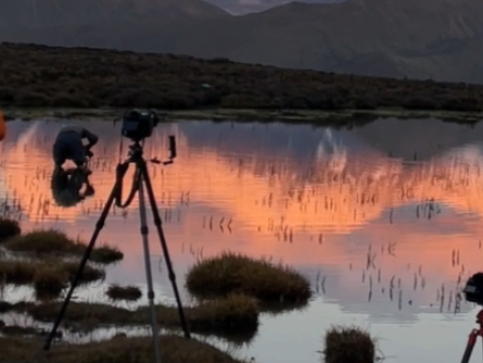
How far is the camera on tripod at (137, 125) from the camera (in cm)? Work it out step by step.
Endpoints: (122, 121), (159, 121)
Actual span ≈ 31.3 cm
Apparent span = 159 - 122 = 37 px
Focal length ≈ 1470 px
Distance = focal length * actual span / apparent span = 1470 * 31.3 / 37 = 1243.5 cm
